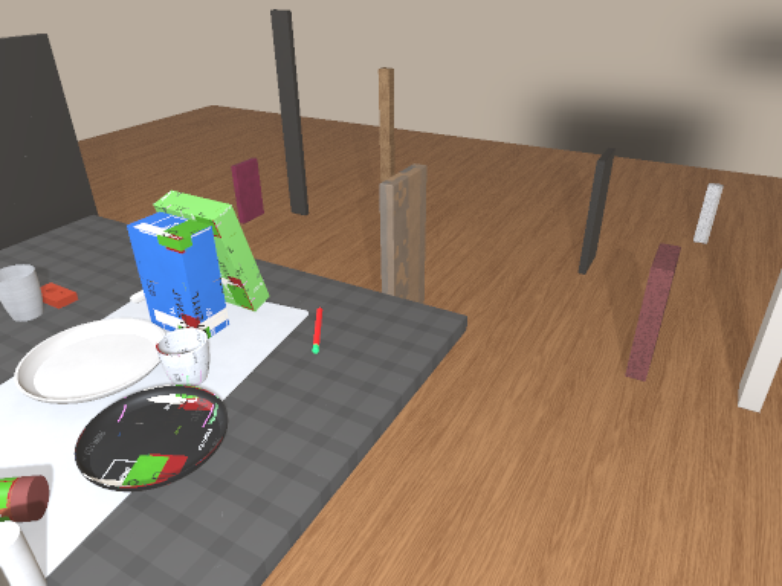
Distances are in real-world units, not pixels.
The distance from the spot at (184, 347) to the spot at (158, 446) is 0.16 m.
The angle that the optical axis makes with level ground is 30°.
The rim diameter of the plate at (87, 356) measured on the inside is 0.19 m.
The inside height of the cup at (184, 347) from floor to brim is 0.06 m.
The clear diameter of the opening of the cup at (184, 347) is 0.06 m.
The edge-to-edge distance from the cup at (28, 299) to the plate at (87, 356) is 0.10 m.
